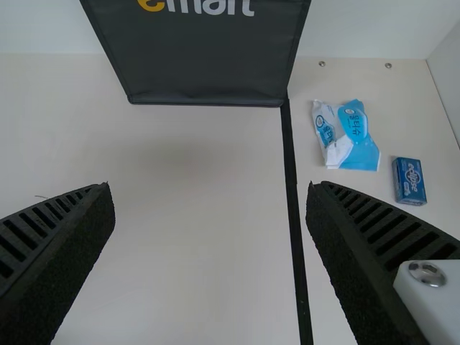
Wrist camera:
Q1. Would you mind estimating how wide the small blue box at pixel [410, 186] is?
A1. The physical width of the small blue box at pixel [410, 186] comes out to 4.3 cm.

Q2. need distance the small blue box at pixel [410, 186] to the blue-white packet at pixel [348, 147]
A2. The 3D distance between the small blue box at pixel [410, 186] and the blue-white packet at pixel [348, 147] comes to 12.0 cm.

